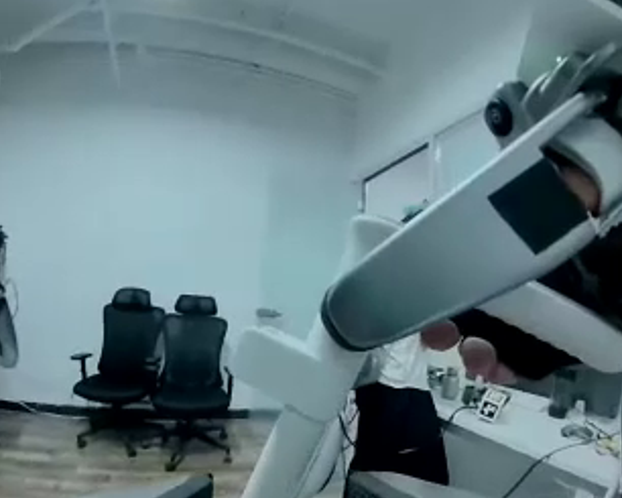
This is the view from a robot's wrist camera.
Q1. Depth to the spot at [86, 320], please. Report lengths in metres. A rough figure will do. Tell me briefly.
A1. The spot at [86, 320] is at a depth of 2.1 m.

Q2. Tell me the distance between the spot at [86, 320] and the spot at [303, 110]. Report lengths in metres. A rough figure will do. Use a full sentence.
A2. Measured in 3D, the distance from the spot at [86, 320] to the spot at [303, 110] is 2.9 m.

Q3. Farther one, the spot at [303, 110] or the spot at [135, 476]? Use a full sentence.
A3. Between the spot at [303, 110] and the spot at [135, 476], the more distant from the lens is the spot at [303, 110].

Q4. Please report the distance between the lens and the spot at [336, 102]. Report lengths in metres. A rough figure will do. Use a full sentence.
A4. The camera sees the spot at [336, 102] at a depth of 3.4 m.

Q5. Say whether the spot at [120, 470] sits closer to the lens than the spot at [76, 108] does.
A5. Yes.

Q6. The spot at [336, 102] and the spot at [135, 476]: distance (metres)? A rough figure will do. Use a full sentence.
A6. The segment joining the spot at [336, 102] and the spot at [135, 476] has a length of 3.8 m.

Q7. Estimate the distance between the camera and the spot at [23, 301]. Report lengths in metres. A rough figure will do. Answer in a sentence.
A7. The camera's distance to the spot at [23, 301] comes out to 1.9 m.

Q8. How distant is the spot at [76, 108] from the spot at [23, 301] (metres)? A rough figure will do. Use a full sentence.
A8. The Euclidean distance from the spot at [23, 301] to the spot at [76, 108] measures 1.8 m.

